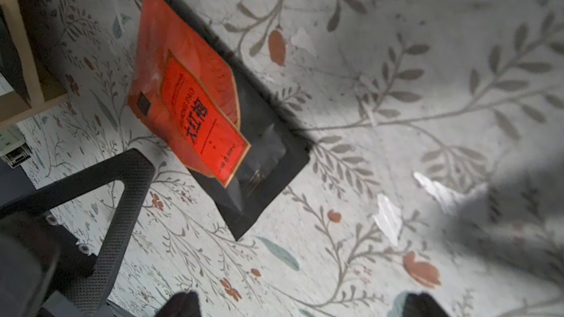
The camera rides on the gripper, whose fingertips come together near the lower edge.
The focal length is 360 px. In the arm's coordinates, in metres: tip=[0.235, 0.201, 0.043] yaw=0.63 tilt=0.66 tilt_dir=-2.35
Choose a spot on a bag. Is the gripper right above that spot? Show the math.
Bag: at (194, 99)
Where the gripper would land: (373, 221)
Error right in the picture ≈ -0.079 m
Error up in the picture ≈ 0.018 m
Picture right, in the arm's axes = (cos(yaw), sin(yaw)) = (cos(0.63), sin(0.63)) = (0.808, 0.589)
Picture up, in the arm's axes = (-sin(yaw), cos(yaw)) = (-0.589, 0.808)
Move = error right × picture right + error up × picture up = -0.079 × (0.808, 0.589) + 0.018 × (-0.589, 0.808) = (-0.074, -0.032) m
Goal = tip + move = (0.235, 0.201) + (-0.074, -0.032) = (0.161, 0.169) m
Length of the move = √((-0.074)² + (-0.032)²) = 0.081 m
Lined up (within 0.02 m)? 0.081 ≥ 0.02, so no
